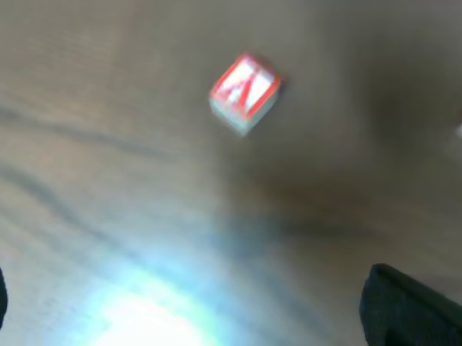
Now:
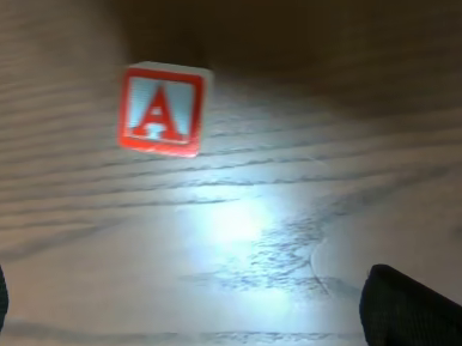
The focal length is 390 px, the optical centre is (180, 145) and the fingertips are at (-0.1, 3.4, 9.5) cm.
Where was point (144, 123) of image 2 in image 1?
[233, 89]
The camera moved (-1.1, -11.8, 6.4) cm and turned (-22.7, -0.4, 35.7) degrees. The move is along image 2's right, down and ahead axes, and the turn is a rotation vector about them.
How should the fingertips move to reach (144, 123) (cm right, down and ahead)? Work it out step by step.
Same point in image 1: (233, 89)
Lens distortion: small
Corrected for the turn = (233, 89) rotated by (22.7, 0.4, -35.7) degrees = (142, -104)
Shift in y = -104 - 123 = -227 px
Pixels from centre = -104 - 145 = -249 px
Depth = (focal length * move down - pixels from centre * move ahead) / shift = (390 * (-11.8) - (-249) * 6.4) / (-227) = (-4602 - (-1593.6)) / (-227) = -3008.4 / (-227) = 13.3 cm
Right of the camera = (x - centre x) * depth / focal length = (144 - 180) * 13.3 / 390 = -1.2 cm
Down from the camera = (y - centre y) * depth / focal length = (123 - 145) * 13.3 / 390 = -0.8 cm
Offset = (right, down, depth) - fingertips = (-1.2, -0.8, 13.3) - (-0.1, 3.4, 9.5) = (-1.1, -4.2, 3.8) cm
Would the fingertips close on that exact spot? no
